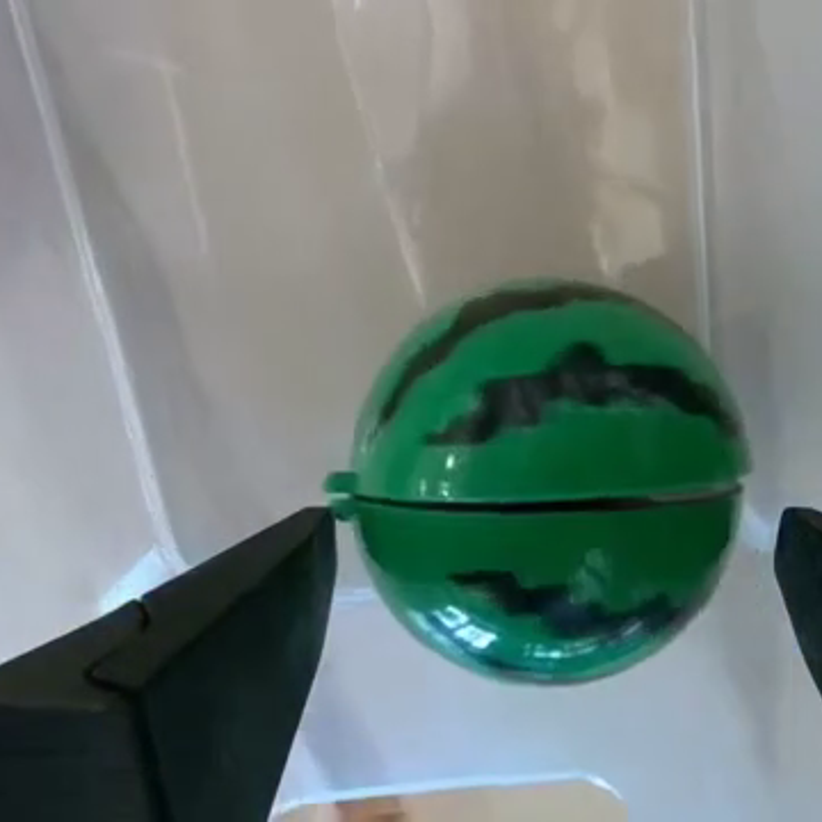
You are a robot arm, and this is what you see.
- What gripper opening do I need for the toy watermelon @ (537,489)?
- 0.06 m
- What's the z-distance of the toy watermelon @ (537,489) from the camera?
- 0.09 m
